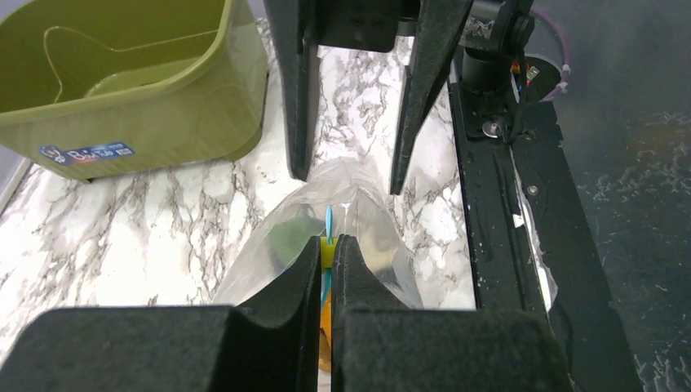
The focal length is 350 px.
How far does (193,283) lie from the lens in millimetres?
432

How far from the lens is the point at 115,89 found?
642mm

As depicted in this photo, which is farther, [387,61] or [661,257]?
[387,61]

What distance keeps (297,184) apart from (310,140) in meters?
0.321

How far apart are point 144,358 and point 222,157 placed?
1.748 feet

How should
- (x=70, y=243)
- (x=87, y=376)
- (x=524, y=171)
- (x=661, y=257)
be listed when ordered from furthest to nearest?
(x=70, y=243)
(x=524, y=171)
(x=661, y=257)
(x=87, y=376)

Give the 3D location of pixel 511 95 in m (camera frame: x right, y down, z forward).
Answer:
(0.225, -0.135, 0.473)

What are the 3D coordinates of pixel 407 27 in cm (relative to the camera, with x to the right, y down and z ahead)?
(3.0, -8.1, 17.0)

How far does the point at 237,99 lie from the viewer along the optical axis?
0.449 m

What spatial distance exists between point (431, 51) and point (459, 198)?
314 millimetres

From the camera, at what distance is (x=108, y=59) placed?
2.080 feet

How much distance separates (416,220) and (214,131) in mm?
278

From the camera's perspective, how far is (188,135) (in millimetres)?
451

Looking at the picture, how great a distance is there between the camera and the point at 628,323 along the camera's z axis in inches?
12.54

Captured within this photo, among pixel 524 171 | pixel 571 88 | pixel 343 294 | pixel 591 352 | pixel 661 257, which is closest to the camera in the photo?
pixel 343 294

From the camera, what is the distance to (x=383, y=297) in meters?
0.082

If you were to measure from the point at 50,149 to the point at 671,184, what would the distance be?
74.4 centimetres

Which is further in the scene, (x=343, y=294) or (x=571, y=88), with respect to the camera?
(x=571, y=88)

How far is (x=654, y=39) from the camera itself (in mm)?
482

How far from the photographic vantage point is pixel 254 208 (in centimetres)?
47.1

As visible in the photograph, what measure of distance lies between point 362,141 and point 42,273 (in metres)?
0.479

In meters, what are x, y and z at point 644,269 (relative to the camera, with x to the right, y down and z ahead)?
(0.294, 0.072, 0.339)

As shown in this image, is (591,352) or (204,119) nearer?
(591,352)
